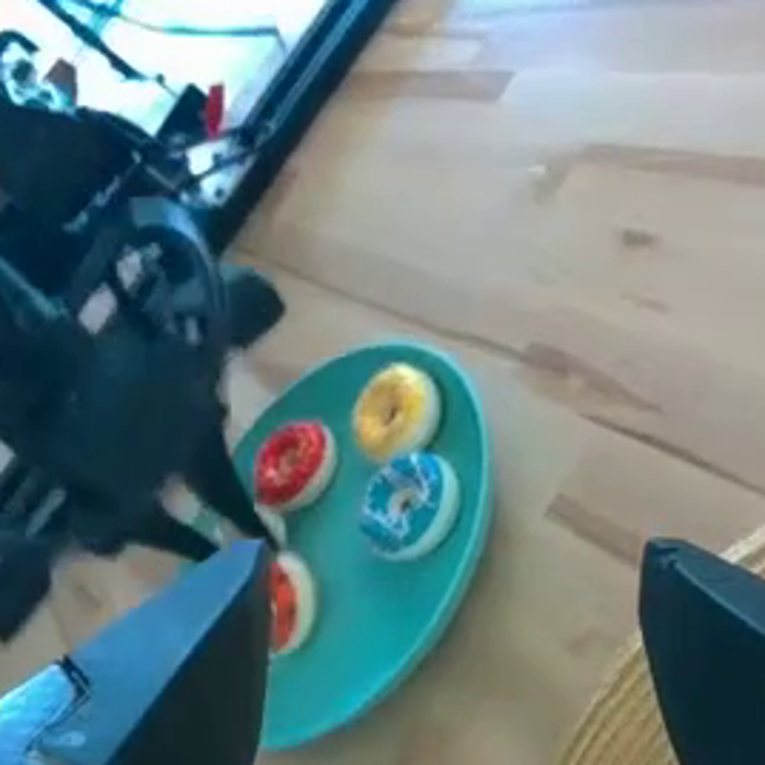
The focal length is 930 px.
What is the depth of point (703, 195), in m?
0.399
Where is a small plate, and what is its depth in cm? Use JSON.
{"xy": [386, 598], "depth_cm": 40.1}
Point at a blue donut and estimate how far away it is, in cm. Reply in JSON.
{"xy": [412, 489], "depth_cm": 40.2}
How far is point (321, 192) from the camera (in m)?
0.637
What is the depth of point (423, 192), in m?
0.549
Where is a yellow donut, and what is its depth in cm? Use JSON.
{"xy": [401, 398], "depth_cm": 43.3}
